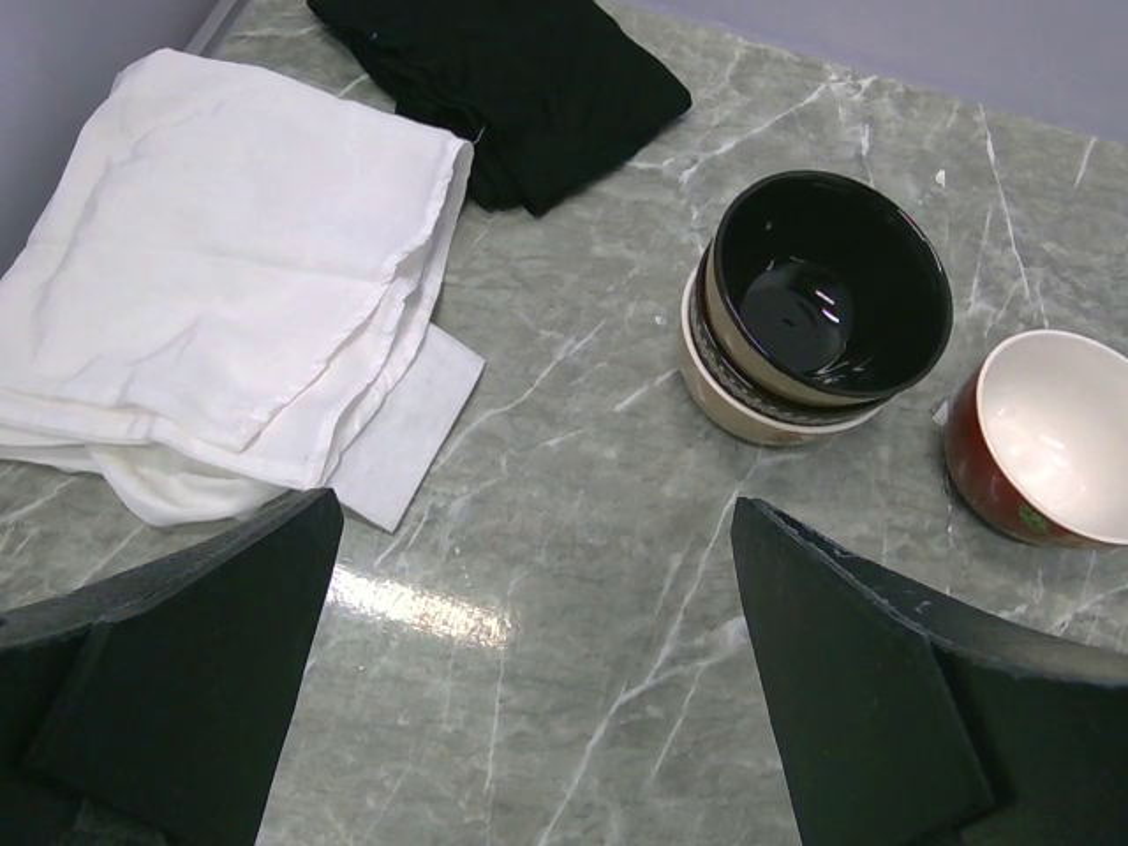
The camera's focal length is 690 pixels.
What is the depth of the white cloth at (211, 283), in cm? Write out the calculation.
Actual size ≈ 21.9 cm
Edges: (36, 227), (417, 349)
Size in the image = √((417 − 36)² + (349 − 227)²) = 400 px
Distance = focal length × actual size / size in the image = 690 × 21.9 / 400 = 37.8 cm
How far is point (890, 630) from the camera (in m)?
0.08
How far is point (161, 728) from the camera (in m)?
0.09
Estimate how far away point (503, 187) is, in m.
0.42
